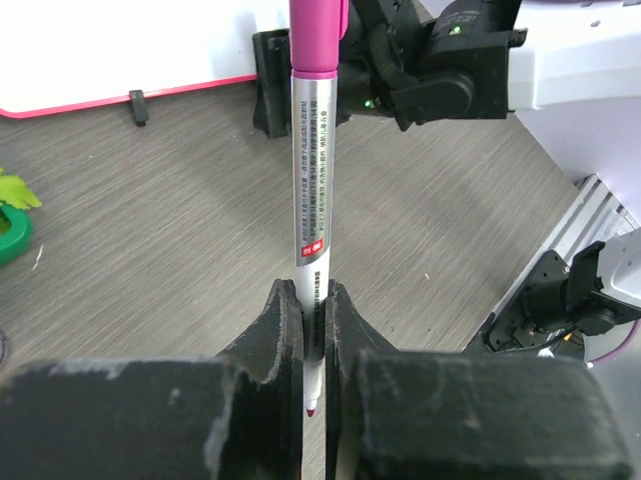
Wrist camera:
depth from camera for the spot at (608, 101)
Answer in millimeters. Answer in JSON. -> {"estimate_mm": 587}
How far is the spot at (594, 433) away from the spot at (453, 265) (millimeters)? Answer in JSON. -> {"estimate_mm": 511}
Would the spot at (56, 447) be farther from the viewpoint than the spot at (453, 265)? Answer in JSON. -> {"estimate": false}
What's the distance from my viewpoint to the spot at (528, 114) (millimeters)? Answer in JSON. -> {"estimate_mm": 660}
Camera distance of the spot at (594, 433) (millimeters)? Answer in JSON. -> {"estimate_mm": 30}
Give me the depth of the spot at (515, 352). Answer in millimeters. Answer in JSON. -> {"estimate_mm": 502}
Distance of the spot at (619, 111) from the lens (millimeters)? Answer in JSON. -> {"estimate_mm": 588}
